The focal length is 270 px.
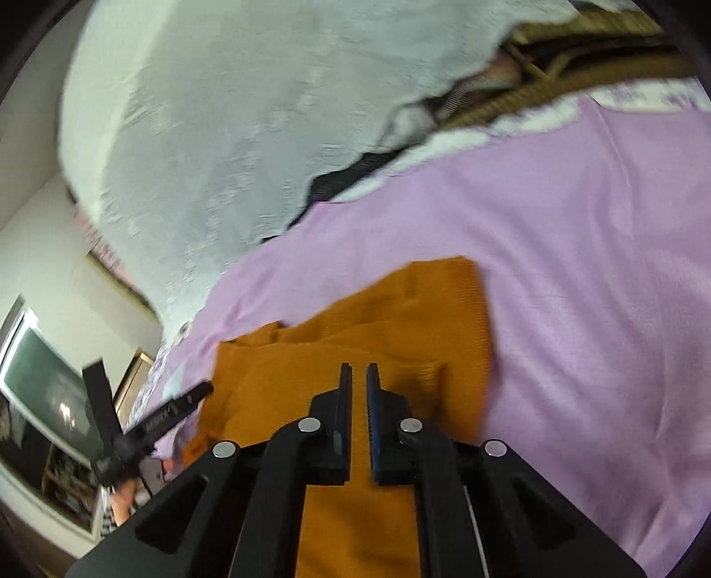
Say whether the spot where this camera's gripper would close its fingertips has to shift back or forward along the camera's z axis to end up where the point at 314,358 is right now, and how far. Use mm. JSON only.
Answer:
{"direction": "forward", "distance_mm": 50}

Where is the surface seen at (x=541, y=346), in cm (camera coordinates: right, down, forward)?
(8.4, 2.0, 10.3)

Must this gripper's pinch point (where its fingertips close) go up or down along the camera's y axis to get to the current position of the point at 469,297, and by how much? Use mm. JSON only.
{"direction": "up", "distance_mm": 39}

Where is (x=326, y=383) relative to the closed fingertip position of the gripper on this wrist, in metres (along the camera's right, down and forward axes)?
(-0.020, 0.012, 0.030)

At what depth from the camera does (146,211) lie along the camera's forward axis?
61.0 cm

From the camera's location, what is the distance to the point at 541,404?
8.9 cm

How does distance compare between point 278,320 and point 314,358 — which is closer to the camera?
point 314,358

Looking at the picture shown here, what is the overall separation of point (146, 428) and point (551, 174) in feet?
1.225

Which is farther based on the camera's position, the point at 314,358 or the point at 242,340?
the point at 242,340

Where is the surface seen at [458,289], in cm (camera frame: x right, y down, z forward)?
(5.0, -0.6, 12.7)

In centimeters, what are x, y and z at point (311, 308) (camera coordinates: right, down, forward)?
(-4.5, 0.7, 27.1)

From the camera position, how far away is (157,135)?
1.408 ft

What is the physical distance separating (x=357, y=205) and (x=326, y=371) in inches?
8.56

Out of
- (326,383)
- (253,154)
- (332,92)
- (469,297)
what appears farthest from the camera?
(253,154)

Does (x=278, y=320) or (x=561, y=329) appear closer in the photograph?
(x=561, y=329)

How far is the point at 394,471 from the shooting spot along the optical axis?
2.43 inches

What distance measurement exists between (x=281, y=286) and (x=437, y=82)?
0.358 metres

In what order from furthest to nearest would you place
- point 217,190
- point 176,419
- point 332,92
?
point 217,190 > point 332,92 > point 176,419

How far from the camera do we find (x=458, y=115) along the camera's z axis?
0.313 m

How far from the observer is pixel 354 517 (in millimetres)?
96

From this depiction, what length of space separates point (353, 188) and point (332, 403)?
35.7 centimetres

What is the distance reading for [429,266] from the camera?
15.1 cm

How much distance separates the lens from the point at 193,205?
0.579 m

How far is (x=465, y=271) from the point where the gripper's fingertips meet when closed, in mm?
75

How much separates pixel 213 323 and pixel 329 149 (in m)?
0.404

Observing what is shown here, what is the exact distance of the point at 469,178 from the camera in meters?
0.187

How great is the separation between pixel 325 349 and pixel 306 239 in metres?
0.233
